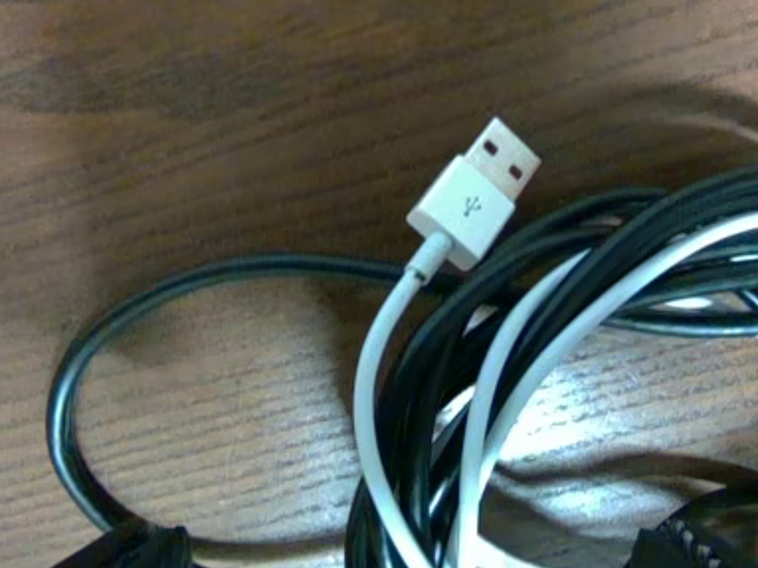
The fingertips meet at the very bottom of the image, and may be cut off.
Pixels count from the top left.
in-plane offset from the tool axis to the small white plug at column 464, row 208 ... 0.3 inches right / 1.7 inches up
the small white plug at column 464, row 208 ahead of fingertips along the approach axis ... 1.2 inches
